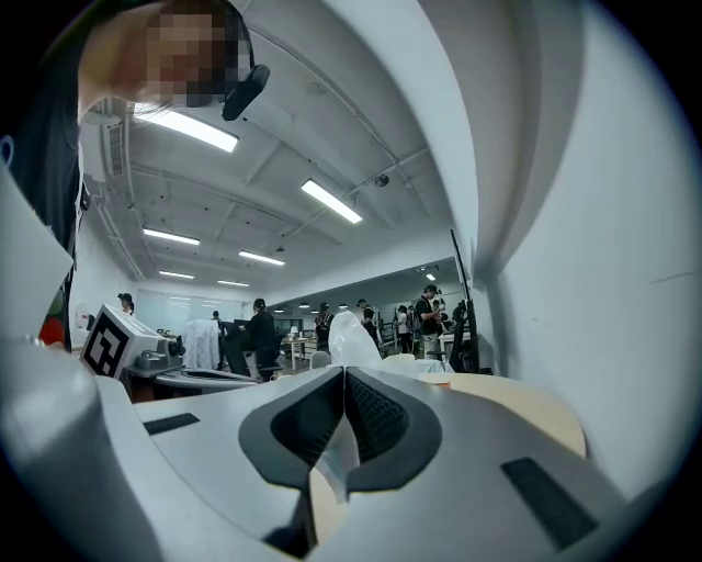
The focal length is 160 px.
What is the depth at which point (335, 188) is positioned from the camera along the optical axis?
275.6 centimetres

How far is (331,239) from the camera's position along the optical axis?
4.592m

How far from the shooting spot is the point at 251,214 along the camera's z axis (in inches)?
131.70

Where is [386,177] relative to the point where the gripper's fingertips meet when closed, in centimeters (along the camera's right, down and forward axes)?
(53.6, -152.1, 193.4)

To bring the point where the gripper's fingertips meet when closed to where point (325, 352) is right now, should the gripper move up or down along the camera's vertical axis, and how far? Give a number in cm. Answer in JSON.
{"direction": "down", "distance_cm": 81.6}

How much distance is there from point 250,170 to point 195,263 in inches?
199.03

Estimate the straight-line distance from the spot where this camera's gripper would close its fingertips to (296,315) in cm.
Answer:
574.7

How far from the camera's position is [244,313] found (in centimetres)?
533.0

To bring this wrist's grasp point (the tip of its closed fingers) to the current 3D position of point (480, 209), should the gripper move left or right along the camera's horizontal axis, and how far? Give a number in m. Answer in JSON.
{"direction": "right", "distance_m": 0.575}

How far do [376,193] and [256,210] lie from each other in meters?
2.600

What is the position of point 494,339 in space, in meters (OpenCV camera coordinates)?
(1.895, 0.737, 1.683)

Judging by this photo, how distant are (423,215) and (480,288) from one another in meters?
2.024

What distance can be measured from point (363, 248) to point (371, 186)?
183.2 cm

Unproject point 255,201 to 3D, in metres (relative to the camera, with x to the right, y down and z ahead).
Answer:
(-1.821, -1.594, 2.793)

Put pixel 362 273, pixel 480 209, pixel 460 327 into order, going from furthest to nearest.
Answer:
1. pixel 362 273
2. pixel 460 327
3. pixel 480 209

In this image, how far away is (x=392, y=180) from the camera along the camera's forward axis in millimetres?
2444

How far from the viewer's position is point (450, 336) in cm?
220.9

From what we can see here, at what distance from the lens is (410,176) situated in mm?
2219

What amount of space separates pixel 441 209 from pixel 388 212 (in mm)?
1124

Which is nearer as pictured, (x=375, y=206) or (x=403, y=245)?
(x=375, y=206)

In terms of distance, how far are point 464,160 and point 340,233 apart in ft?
12.870

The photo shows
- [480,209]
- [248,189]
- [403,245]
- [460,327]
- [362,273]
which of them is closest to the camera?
[480,209]

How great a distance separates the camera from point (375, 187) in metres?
2.570

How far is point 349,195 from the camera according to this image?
8.443ft

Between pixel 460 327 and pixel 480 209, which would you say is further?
pixel 460 327

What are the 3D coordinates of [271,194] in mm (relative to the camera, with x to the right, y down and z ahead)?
(-1447, -1661, 2739)

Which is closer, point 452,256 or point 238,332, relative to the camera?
point 238,332
